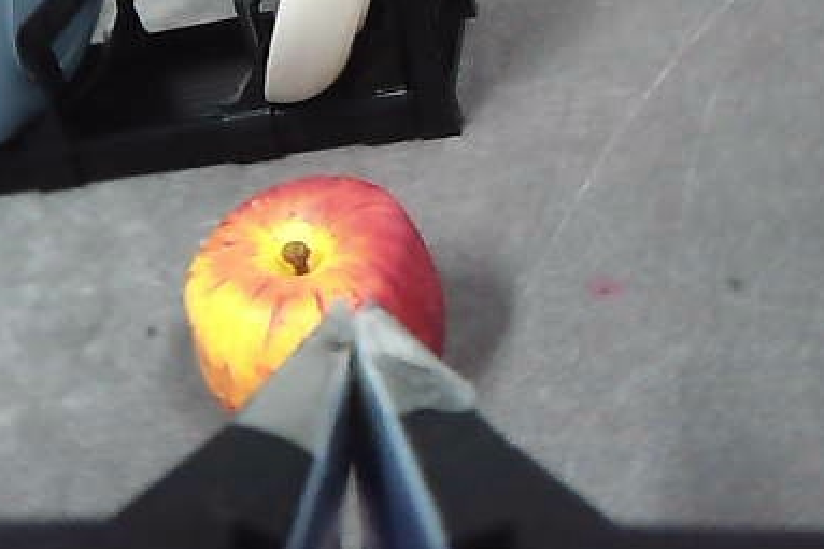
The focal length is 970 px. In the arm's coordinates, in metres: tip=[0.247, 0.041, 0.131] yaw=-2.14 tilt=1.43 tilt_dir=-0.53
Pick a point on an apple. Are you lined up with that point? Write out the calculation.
Apple: at (297, 283)
Going straight down, the gripper lands: below the picture
Gap right in the picture: about -0.029 m
Gap up in the picture: about 0.095 m
Picture right, in the arm's axes = (cos(yaw), sin(yaw)) = (cos(-2.14), sin(-2.14)) = (-0.539, -0.842)
Picture up, in the arm's axes = (-sin(yaw), cos(yaw)) = (0.842, -0.539)
Move = gap right * picture right + gap up * picture up = -0.029 * (-0.539, -0.842) + 0.095 * (0.842, -0.539) = (0.096, -0.027) m
Target = tip + move = (0.247, 0.041) + (0.096, -0.027) = (0.343, 0.014) m
Distance to move = sqrt(0.096^2 + (-0.027)^2) = 0.100 m
Lined up (within 0.02 m)? 0.100 >= 0.02, so no
